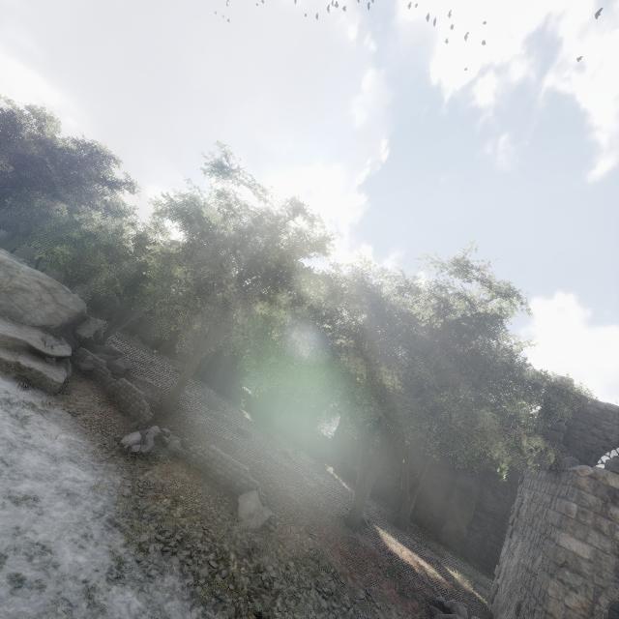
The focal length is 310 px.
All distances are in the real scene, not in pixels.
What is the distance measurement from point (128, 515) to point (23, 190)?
23.6 metres

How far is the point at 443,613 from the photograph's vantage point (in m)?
9.86

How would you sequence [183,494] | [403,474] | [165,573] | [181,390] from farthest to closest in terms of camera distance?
[403,474] → [181,390] → [183,494] → [165,573]

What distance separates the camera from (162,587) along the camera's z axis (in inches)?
272

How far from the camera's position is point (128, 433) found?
1188cm

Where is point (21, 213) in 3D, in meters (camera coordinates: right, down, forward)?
(-20.55, -6.87, 22.11)

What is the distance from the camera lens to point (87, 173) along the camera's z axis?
2452 centimetres

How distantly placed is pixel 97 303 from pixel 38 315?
2243 centimetres

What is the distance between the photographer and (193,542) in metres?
8.45

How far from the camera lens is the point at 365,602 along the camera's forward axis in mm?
9117

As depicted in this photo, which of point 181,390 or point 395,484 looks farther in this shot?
point 395,484

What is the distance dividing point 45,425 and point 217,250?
32.6 ft

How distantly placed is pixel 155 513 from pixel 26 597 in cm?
330

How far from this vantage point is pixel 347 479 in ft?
75.0

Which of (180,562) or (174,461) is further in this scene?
(174,461)

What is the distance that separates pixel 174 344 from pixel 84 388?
21.4 meters

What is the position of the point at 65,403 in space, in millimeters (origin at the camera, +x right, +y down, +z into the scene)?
(-9358, 3613, 11859)

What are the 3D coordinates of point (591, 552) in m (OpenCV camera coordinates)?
(7.63, 6.58, 8.38)

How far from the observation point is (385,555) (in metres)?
11.9

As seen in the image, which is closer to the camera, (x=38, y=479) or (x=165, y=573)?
(x=165, y=573)

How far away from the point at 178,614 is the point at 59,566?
8.71 feet

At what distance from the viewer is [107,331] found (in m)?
19.8

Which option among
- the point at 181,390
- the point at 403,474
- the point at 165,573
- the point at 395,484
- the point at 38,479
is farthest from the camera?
the point at 395,484
